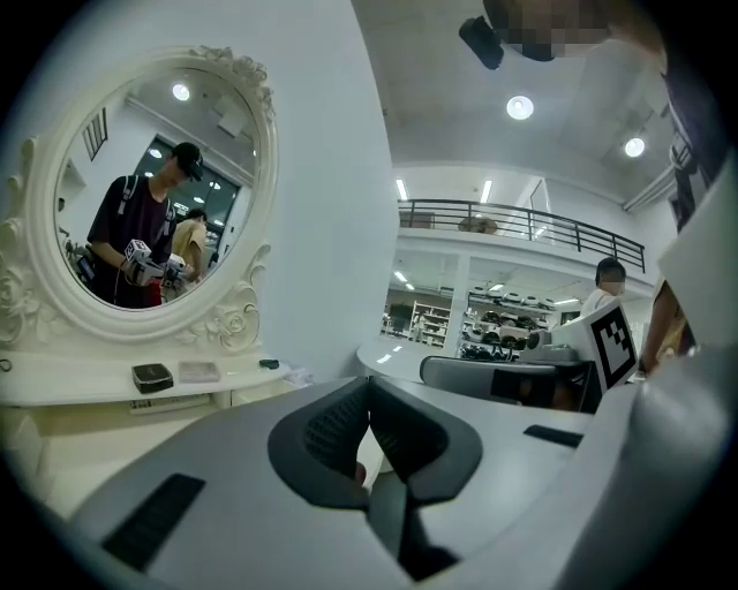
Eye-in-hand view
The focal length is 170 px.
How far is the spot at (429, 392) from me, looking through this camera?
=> About 0.08 m from the camera.
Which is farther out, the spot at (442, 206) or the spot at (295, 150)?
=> The spot at (442, 206) is the farther one.
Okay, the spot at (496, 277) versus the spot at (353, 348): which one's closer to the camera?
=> the spot at (353, 348)
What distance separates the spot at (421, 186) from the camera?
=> The camera is 4.26 m from the spot at (421, 186).
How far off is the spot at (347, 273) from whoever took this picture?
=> About 0.99 m.
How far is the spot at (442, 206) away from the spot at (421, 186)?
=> Approximately 1.06 m.
